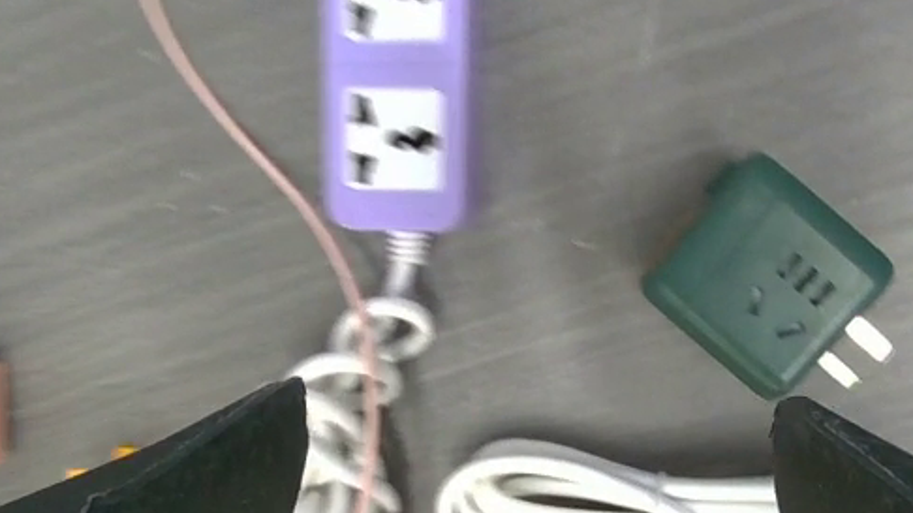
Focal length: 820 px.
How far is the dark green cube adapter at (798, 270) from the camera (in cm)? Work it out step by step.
Real size ≈ 5.5 cm
Endpoints: (721, 361), (843, 218)
Size in pixels = √((843 - 721)² + (361 - 218)²) = 188 px
Depth = focal length · real size / size in pixels = 820 · 5.5 / 188 = 24.0 cm
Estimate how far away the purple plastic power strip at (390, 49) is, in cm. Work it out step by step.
Real size ≈ 5.0 cm
Endpoints: (324, 49), (470, 49)
Size in pixels = 470 - 324 = 146 px
Depth = focal length · real size / size in pixels = 820 · 5.0 / 146 = 28.1 cm
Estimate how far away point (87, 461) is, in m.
0.34
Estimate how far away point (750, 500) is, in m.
0.28
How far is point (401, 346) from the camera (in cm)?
30.3
